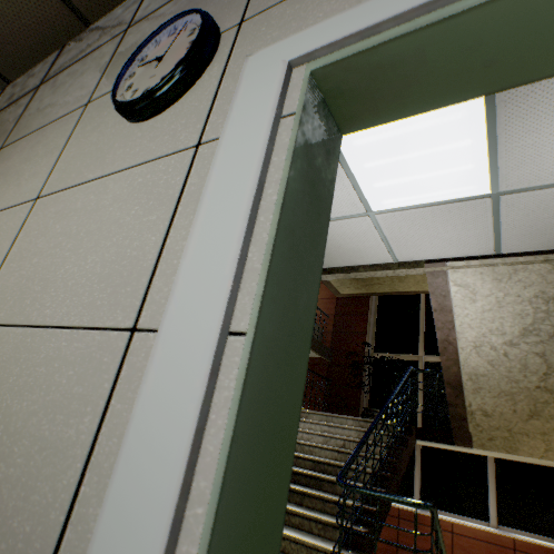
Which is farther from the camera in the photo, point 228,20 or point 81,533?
point 228,20

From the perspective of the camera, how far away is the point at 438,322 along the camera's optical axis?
4.17 meters

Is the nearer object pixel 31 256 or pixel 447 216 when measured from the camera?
pixel 31 256

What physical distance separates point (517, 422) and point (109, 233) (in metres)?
5.37

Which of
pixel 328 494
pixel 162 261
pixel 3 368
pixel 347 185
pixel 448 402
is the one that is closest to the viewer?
pixel 162 261

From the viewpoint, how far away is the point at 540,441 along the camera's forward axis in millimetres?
4452

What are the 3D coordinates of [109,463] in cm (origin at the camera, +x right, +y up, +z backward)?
(-28, -32, -61)

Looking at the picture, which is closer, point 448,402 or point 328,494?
point 328,494

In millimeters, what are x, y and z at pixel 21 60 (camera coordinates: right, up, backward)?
(-1712, 1451, -2502)

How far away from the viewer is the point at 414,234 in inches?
136

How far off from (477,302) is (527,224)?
1.11 m

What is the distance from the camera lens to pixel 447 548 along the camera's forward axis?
6450 mm

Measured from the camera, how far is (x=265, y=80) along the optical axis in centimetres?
85

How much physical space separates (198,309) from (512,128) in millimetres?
2467

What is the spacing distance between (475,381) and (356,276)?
203cm

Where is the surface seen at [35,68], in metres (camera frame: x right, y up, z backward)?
(-1.62, 1.39, -2.49)

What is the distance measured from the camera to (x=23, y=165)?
1636mm

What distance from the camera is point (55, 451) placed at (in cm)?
69

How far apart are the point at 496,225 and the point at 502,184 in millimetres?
584

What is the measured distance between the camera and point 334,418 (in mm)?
6228

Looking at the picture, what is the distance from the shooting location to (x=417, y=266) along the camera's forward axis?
389 cm

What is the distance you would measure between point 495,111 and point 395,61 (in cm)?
185

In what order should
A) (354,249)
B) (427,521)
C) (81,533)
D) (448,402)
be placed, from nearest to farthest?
(81,533) < (354,249) < (448,402) < (427,521)
